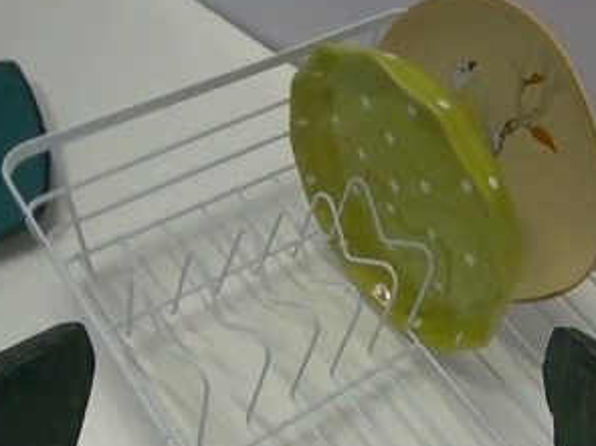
The point at (21, 107) — depth? Reply in plain English. -> The depth is 60.9 cm.
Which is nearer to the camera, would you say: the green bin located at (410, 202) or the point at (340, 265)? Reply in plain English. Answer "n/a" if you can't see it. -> n/a
Locate the lime-green plate with one point. Answer "n/a" if you can't see it. -> (419, 198)
How much farther than the point at (423, 3) is the point at (279, 204) from the camera? Reply in plain English. -> About 11.8 cm.
